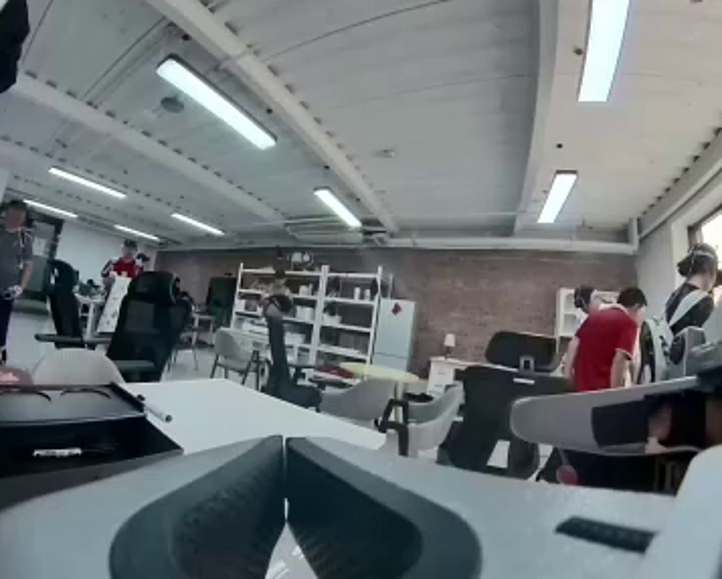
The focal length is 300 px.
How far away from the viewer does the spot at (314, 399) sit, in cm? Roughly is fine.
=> That's 178 cm.
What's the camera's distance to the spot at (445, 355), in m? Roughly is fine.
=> Looks like 4.73 m.
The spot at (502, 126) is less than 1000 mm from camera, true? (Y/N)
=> N
